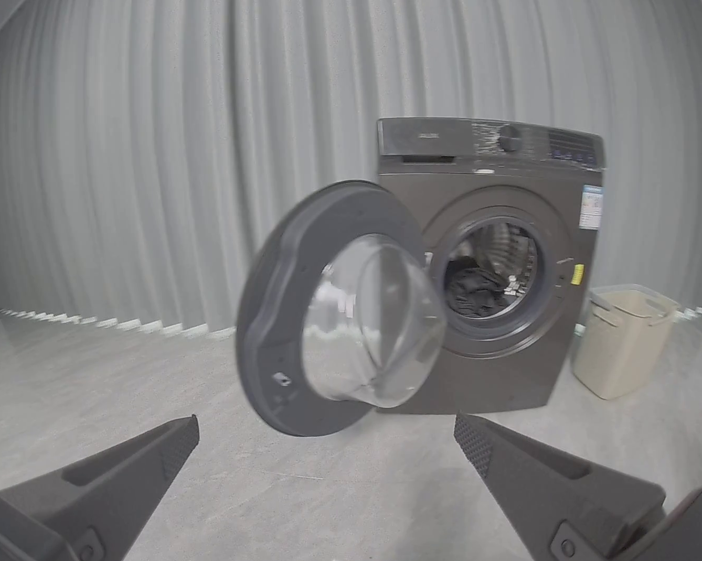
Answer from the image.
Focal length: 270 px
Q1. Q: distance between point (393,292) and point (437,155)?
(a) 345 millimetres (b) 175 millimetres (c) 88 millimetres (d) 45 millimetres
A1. a

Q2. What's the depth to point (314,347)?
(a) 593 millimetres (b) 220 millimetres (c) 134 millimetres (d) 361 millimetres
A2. d

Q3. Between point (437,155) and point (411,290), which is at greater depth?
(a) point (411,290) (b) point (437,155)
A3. b

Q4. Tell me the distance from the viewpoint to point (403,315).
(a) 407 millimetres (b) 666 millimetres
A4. a

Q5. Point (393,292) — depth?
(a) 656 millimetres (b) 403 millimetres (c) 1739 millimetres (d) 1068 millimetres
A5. b

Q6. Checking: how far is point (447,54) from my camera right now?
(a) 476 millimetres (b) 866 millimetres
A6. b

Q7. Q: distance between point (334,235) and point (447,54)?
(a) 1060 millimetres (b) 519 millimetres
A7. a

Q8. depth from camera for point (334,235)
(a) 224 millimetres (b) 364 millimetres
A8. b

